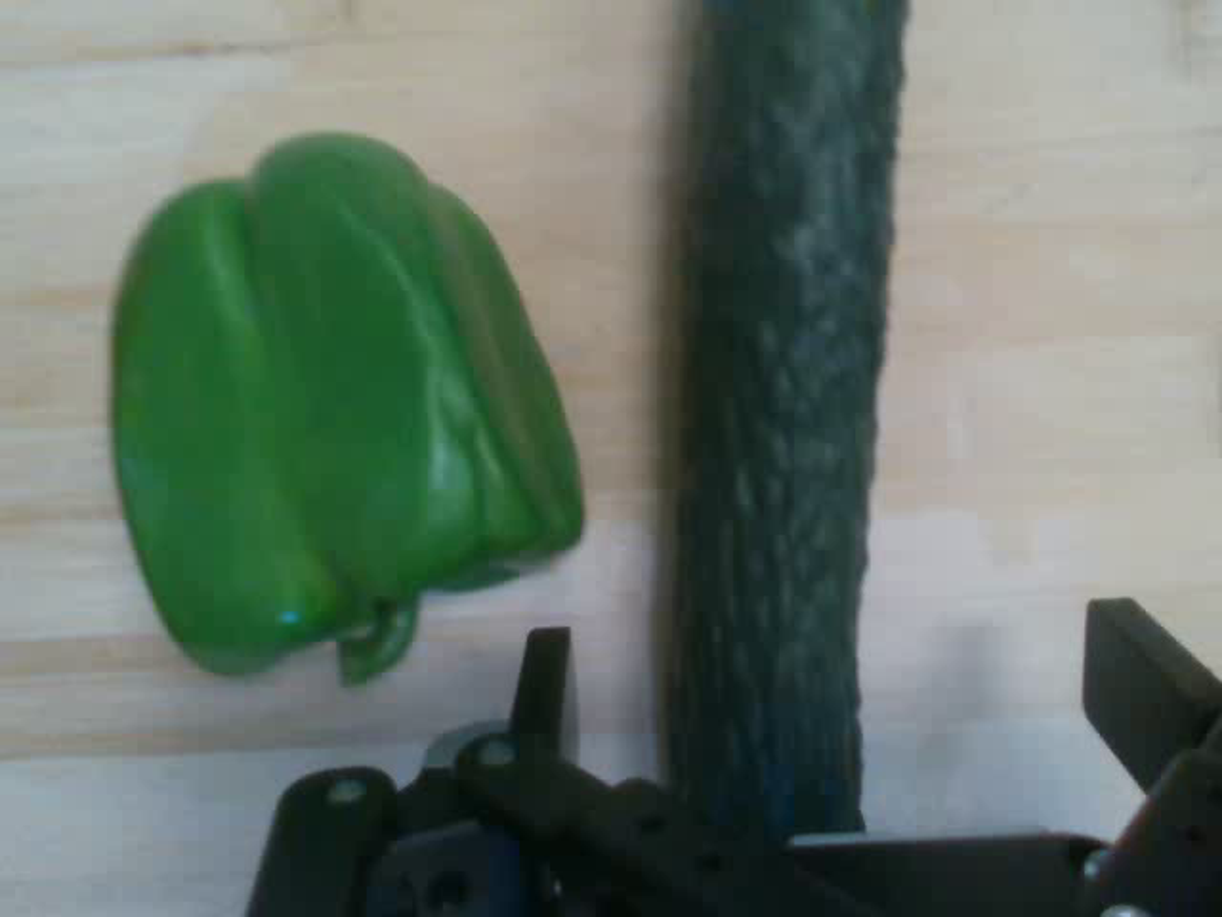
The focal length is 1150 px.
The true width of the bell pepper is 7.7 centimeters.
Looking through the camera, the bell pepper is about 18.9 centimeters away.
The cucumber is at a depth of 19.8 centimeters.
